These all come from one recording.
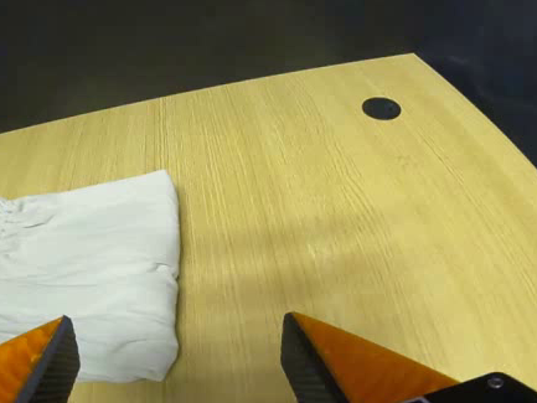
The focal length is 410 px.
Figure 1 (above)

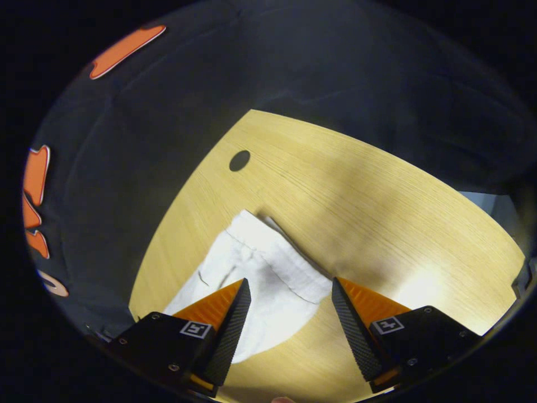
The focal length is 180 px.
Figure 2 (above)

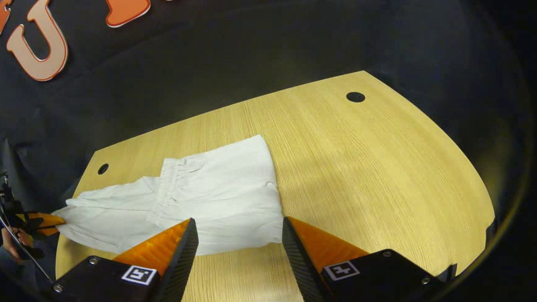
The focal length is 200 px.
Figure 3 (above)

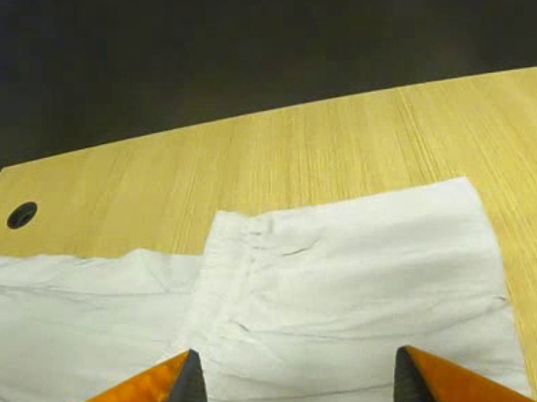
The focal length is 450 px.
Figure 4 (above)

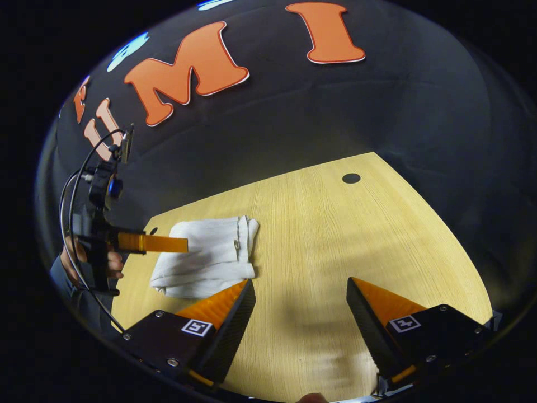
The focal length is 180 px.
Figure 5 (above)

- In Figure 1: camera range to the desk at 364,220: 40.4 centimeters
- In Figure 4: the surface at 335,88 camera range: 54.2 centimeters
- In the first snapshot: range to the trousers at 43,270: 34.0 centimeters
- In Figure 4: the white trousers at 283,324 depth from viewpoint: 31.5 centimeters
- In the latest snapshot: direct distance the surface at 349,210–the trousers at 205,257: 36.9 centimeters
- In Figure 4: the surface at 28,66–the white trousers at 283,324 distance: 46.7 centimeters
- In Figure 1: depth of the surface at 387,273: 35.7 centimeters
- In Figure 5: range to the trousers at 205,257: 38.7 centimeters
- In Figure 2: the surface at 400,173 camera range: 18.7 centimeters
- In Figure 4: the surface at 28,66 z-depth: 48.0 centimeters
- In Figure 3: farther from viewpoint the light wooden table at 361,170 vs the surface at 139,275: the light wooden table at 361,170
